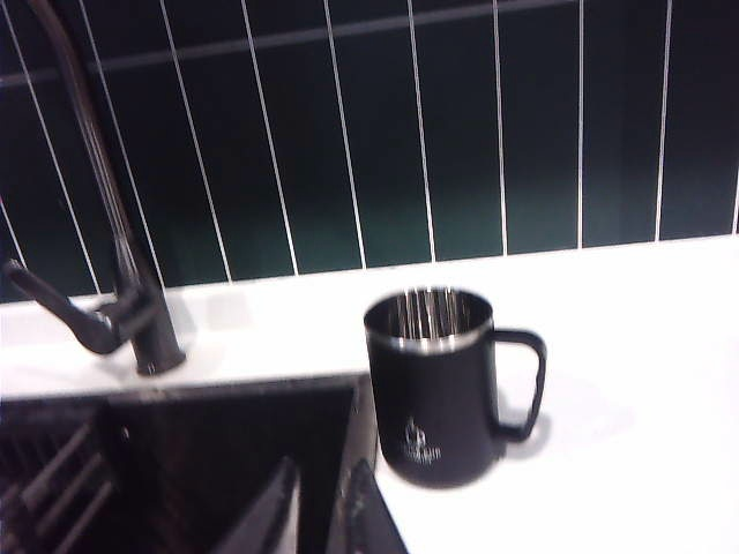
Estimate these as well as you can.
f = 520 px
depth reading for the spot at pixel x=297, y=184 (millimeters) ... 552
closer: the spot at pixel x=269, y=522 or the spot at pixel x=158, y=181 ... spot at pixel x=269, y=522
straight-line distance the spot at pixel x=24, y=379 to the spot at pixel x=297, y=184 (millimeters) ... 358
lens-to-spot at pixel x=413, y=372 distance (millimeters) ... 312
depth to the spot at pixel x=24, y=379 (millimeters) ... 562
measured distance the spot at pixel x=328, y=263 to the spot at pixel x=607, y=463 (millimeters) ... 341
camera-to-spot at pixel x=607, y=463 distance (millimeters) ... 350
